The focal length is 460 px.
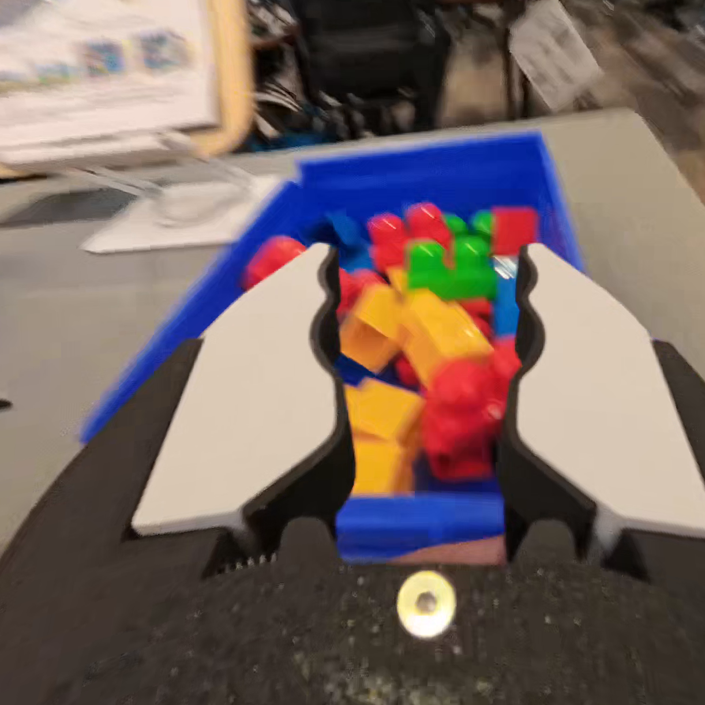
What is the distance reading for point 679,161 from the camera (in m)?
1.640

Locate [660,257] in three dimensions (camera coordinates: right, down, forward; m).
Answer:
(0.253, -0.078, 0.333)

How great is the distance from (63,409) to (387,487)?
0.290 m

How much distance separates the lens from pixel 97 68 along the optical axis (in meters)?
0.461

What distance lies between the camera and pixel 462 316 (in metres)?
0.260

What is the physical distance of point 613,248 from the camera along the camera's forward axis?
35.8 cm

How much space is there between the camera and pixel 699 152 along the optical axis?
1653 millimetres

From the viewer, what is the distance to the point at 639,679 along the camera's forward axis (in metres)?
0.045

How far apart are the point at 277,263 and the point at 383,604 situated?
0.872ft

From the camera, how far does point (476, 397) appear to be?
216 mm

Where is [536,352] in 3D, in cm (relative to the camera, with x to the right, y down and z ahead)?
(3.7, -0.1, 8.7)

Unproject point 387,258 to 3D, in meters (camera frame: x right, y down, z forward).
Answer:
(0.032, -0.078, 0.360)

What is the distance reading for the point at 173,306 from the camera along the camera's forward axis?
1.563ft

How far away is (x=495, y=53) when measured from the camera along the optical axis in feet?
11.343
